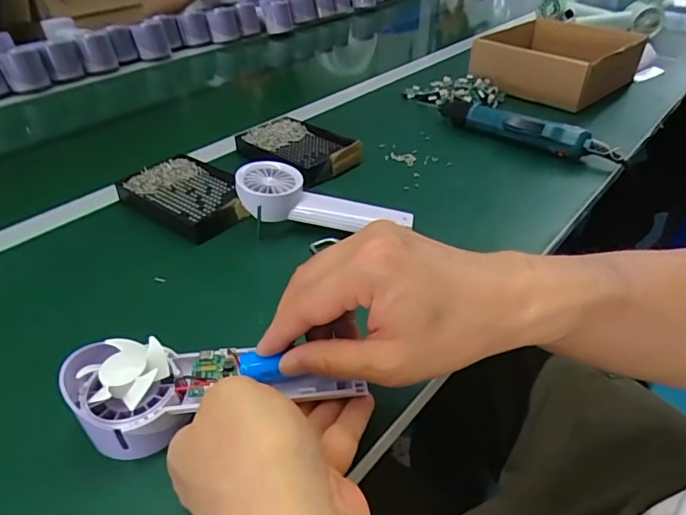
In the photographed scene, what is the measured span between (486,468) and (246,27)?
1.029m

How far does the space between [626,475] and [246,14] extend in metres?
1.093

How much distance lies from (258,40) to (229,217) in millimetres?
795

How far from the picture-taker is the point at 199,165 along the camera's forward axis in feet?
1.769

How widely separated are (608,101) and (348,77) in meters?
0.986

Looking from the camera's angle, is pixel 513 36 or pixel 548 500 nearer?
pixel 548 500

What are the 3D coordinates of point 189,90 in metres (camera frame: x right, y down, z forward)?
(-0.345, -0.376, 1.071)

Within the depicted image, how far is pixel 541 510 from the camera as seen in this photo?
38.2 centimetres

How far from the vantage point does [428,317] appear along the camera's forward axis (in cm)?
22.7

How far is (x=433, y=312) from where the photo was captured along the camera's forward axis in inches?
8.95

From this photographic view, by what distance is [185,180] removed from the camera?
20.57 inches

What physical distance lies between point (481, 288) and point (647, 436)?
1.042 feet

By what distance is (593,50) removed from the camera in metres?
0.897

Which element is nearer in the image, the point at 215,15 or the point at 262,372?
the point at 262,372

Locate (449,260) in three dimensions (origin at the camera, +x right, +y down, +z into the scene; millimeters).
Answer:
(56, 1, 252)

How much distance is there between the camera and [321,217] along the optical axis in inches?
17.83

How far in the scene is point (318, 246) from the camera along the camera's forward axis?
1.459 feet

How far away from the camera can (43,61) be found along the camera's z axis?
2.678ft

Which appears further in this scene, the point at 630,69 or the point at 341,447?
the point at 630,69

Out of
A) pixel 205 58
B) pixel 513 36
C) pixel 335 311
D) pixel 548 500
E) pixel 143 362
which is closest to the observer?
pixel 335 311

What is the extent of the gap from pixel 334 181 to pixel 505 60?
16.56 inches

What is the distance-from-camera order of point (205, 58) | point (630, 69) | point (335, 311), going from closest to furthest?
point (335, 311) < point (630, 69) < point (205, 58)

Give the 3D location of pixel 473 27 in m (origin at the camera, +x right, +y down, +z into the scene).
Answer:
(0.638, -1.118, 2.319)
